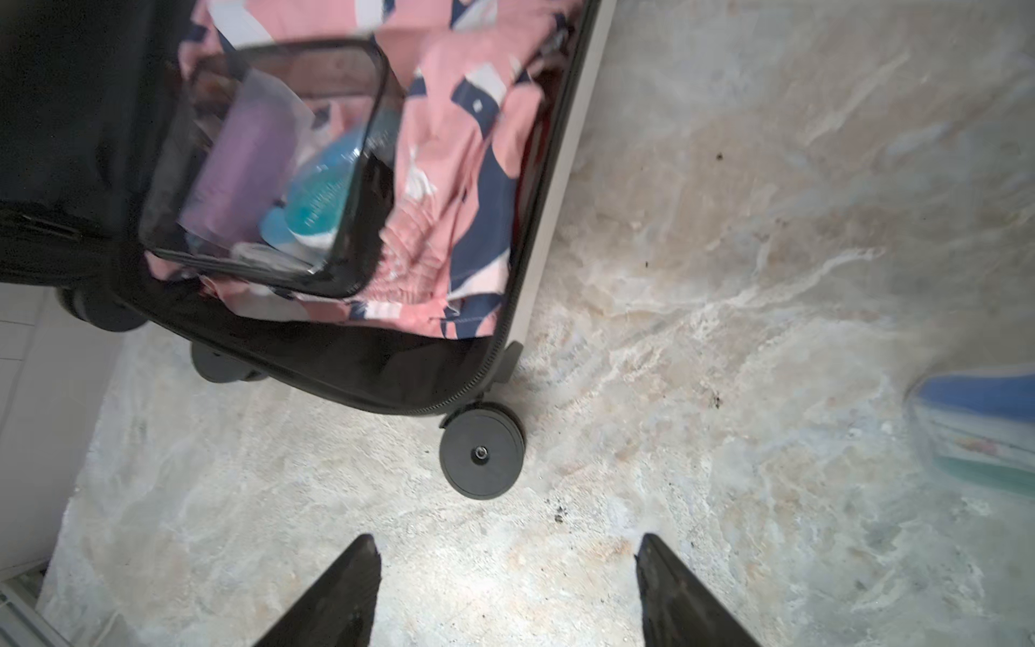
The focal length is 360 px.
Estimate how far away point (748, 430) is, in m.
0.239
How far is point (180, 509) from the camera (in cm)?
37.1
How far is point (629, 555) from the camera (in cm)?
25.2
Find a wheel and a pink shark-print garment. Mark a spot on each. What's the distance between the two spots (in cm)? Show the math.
Wheel: pixel (483, 436), depth ≈ 24.4 cm
Pink shark-print garment: pixel (461, 50), depth ≈ 19.8 cm
Gap across the image ≈ 20.9 cm
Depth gap = 24.4 − 19.8 = 4.6 cm
Distance = √(gap across the image² + depth gap²) = √(20.9² + 4.6²) = 21.4 cm
